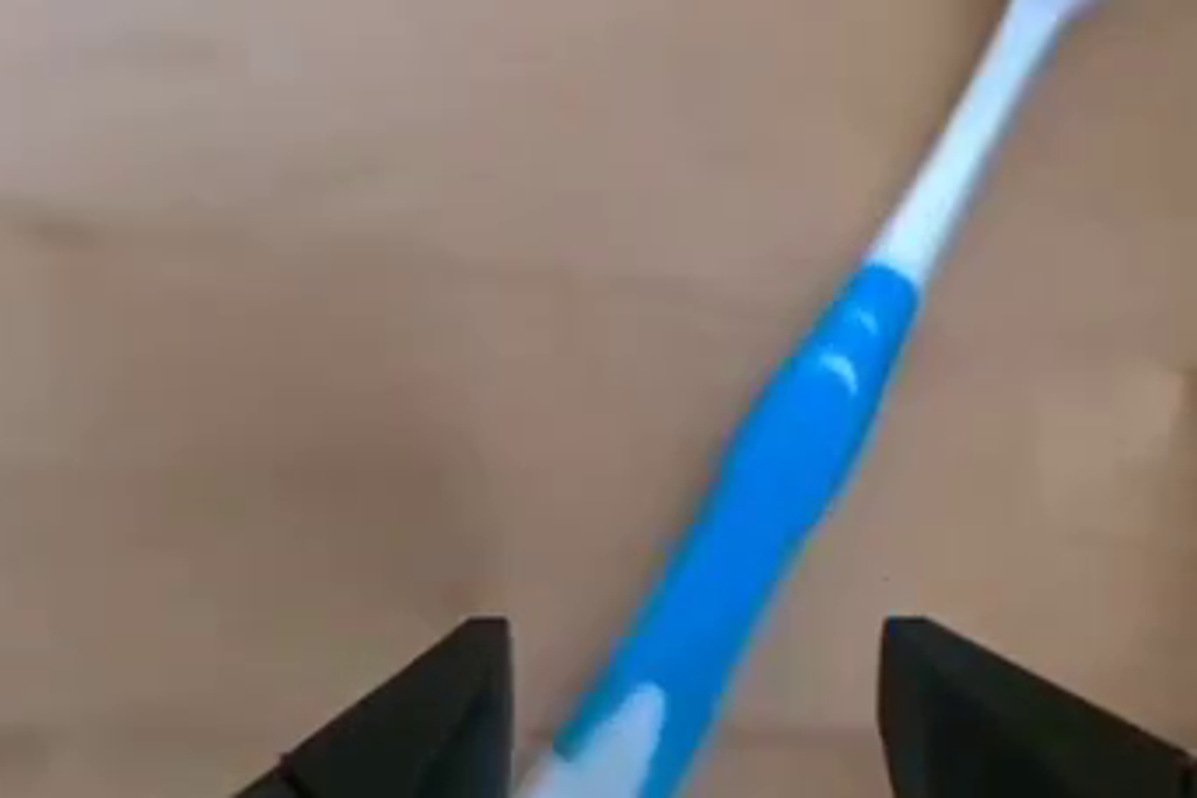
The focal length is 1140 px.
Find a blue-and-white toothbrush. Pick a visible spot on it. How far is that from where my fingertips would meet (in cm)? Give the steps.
Where the fingertips would meet: pixel (713, 667), depth ~ 10.9 cm
Blue-and-white toothbrush: pixel (785, 484), depth ~ 11.8 cm
Ahead = object depth - fingertip depth = 11.8 - 10.9 = 0.9 cm
Right of the fingertips ~ 0.8 cm
Down from the fingertips ~ -1.7 cm
Straight-line distance = sqrt(ahead**2 + right**2 + down**2) = sqrt(0.9**2 + 0.8**2 + (-1.7)**2) = 2.1 cm
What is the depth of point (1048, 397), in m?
0.134
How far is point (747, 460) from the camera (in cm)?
11.8
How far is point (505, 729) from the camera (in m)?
0.093
